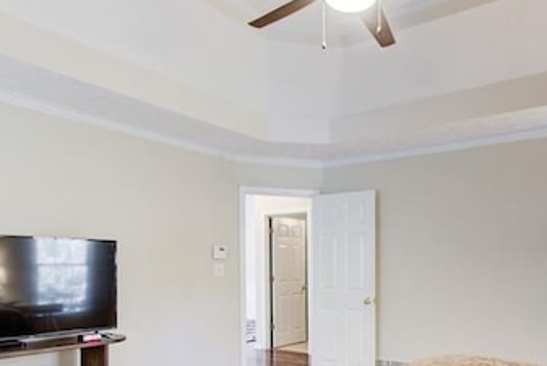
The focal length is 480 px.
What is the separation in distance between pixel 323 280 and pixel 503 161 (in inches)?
87.5

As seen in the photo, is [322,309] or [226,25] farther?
[322,309]

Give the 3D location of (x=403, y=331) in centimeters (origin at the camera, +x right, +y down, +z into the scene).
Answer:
(131, 149, 454)

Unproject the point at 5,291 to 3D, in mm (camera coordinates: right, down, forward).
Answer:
(-1657, 702, 3179)

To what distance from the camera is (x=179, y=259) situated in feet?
14.8

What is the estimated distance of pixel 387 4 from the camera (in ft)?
11.4

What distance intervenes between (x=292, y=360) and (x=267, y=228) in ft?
6.63

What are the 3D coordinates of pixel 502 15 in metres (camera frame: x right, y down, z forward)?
(1.59, -1.15, 3.24)

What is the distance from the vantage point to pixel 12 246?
3236 millimetres

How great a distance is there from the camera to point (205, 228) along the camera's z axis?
4.75m

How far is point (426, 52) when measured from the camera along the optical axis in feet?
12.3

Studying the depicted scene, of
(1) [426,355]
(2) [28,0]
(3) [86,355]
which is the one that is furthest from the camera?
(1) [426,355]

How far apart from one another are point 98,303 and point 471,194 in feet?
10.8

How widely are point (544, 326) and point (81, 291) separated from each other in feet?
12.0

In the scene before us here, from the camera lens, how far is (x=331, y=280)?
5.05 metres

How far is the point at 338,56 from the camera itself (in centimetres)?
415

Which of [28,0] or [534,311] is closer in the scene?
[28,0]

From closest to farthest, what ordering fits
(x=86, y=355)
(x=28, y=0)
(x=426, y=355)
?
(x=28, y=0) < (x=86, y=355) < (x=426, y=355)

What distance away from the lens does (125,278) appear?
4.07 meters

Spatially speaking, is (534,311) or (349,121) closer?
(534,311)

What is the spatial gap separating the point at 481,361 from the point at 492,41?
2.38 metres

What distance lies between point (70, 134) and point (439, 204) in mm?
3229

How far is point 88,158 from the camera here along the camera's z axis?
13.1ft
